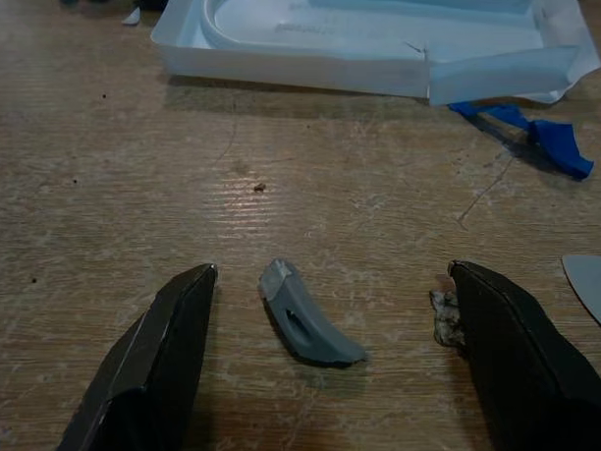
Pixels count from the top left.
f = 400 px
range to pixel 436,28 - 7 in
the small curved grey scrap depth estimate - 4 in
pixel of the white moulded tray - 382,46
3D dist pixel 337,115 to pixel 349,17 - 2 in
